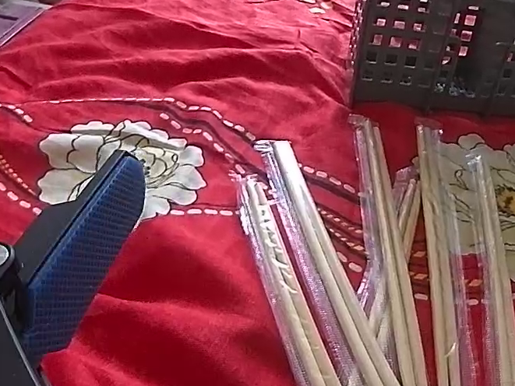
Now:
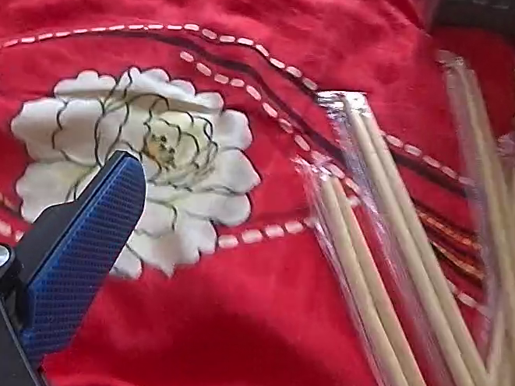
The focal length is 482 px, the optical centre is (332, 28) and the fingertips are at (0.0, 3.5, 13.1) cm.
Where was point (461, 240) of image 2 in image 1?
[354, 230]
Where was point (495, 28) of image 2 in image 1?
[406, 102]
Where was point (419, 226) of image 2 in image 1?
[319, 220]
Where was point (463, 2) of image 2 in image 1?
[374, 83]
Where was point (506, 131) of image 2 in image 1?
[403, 166]
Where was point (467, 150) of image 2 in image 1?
[365, 176]
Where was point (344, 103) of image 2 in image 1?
[273, 147]
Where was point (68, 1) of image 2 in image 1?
[83, 83]
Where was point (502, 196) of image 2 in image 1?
[388, 205]
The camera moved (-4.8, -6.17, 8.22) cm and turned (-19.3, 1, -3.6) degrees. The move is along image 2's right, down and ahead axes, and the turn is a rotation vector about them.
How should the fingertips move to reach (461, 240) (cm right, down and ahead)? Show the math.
Match in image 1: (354, 230)
Lens distortion: significant, but it mostly cancels in the depth
Without the rotation = (354, 230) rotated by (19.3, -1, 3.6) degrees = (337, 58)
Parallax in y = 58 - 240 = -182 px
Pixels from centre = 58 - 28 = 30 px
Depth = (focal length * move down - pixels from centre * move ahead) / parallax = (482 * (-6.17) - 30 * 8.22) / (-182) = (-2973.94 - 246.6) / (-182) = -3220.54 / (-182) = 17.7 cm
Right of the camera: about 5.2 cm
Down from the camera: about 8.6 cm
From the fingertips = (right, down, depth) - fingertips = (5.2, 8.6, 17.7) - (0.0, 3.5, 13.1) = (5.2, 5.1, 4.6) cm
Is that point where the fingertips would close? no
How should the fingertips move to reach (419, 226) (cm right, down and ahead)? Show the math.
Match in image 1: (319, 220)
Lens distortion: significant, but it mostly cancels in the depth
Without the rotation = (319, 220) rotated by (19.3, -1, 3.6) degrees = (305, 47)
Parallax in y = 47 - 226 = -179 px
Pixels from centre = 47 - 28 = 19 px
Depth = (focal length * move down - pixels from centre * move ahead) / parallax = (482 * (-6.17) - 19 * 8.22) / (-179) = (-2973.94 - 156.18) / (-179) = -3130.12 / (-179) = 17.5 cm
Right of the camera: about 3.4 cm
Down from the camera: about 7.8 cm
From the fingertips = (right, down, depth) - fingertips = (3.4, 7.8, 17.5) - (0.0, 3.5, 13.1) = (3.4, 4.3, 4.4) cm
Is that point where the fingertips would close? no
